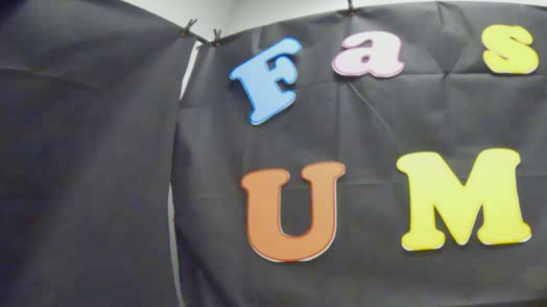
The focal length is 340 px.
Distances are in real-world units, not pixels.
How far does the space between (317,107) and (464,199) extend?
0.558 meters

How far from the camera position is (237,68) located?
4.385 feet

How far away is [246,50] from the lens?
1.374m

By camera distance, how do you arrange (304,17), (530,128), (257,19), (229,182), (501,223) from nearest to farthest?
1. (501,223)
2. (530,128)
3. (229,182)
4. (304,17)
5. (257,19)

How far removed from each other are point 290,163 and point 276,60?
0.515m

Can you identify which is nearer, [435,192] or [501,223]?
[501,223]

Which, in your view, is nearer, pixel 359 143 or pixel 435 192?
pixel 435 192

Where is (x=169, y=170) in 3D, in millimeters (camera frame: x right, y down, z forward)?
(-358, 40, 1141)

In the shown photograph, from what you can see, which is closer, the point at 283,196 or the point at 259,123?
the point at 283,196

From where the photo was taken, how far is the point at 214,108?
4.128 ft

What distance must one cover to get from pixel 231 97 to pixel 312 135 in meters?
0.405

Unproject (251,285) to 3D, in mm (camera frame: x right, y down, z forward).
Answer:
(-81, 409, 906)

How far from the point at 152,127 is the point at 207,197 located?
1.191 ft

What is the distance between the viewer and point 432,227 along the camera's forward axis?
769 mm

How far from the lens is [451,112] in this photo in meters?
0.909

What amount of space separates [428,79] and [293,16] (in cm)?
76.1

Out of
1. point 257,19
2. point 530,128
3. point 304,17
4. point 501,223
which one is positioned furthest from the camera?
point 257,19

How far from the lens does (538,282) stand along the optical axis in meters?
0.584

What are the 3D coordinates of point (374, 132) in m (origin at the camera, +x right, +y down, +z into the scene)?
(0.283, -0.075, 0.968)

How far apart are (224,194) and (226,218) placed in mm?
86

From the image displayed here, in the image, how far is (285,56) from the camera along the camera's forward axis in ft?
4.151

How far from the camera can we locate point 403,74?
1.028 m

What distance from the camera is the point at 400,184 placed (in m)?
0.859
